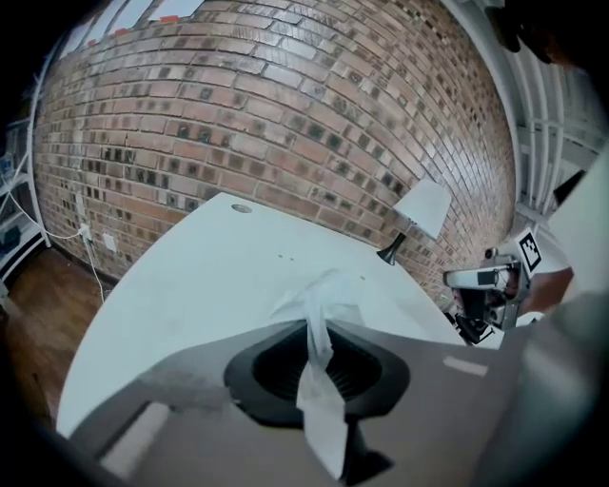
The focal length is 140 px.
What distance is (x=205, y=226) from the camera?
0.244m

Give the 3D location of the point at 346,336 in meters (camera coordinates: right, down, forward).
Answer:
(0.022, 0.052, 0.075)

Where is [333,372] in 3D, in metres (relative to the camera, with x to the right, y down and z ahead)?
(0.018, 0.090, 0.084)

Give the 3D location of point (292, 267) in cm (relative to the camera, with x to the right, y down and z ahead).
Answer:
(-3.0, 3.7, 26.6)

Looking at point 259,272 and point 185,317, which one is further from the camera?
point 259,272

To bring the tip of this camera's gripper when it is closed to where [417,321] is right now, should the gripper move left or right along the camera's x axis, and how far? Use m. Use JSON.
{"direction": "right", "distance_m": 0.260}

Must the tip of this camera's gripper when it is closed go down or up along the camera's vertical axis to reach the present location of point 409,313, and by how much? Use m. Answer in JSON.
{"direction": "down", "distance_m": 0.112}

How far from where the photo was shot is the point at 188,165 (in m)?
0.348

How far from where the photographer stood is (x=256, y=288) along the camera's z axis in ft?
0.627

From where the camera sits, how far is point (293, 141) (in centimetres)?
38.5

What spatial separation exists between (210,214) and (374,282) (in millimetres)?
439

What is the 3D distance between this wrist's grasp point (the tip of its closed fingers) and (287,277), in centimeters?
13.6

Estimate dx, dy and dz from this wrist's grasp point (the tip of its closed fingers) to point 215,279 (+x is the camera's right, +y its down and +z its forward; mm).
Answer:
(-132, -12, 61)

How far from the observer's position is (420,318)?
11.89 inches

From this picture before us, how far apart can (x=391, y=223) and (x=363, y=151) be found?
0.358 metres

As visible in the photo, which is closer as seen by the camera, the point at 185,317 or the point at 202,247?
the point at 185,317

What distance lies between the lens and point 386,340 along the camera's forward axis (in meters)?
0.064

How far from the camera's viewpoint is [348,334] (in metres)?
0.077

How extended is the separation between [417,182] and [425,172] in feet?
0.224

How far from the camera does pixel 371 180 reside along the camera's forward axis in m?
0.498

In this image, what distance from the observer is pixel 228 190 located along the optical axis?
42.6cm

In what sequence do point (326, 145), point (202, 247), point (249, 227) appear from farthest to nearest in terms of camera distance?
point (326, 145) > point (249, 227) > point (202, 247)

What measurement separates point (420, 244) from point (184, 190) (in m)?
1.191

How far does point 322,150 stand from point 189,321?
0.524 meters

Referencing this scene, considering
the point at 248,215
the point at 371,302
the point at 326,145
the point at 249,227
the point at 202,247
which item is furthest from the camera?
the point at 326,145

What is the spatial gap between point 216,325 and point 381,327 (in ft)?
0.839

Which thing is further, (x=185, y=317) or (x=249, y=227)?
(x=249, y=227)
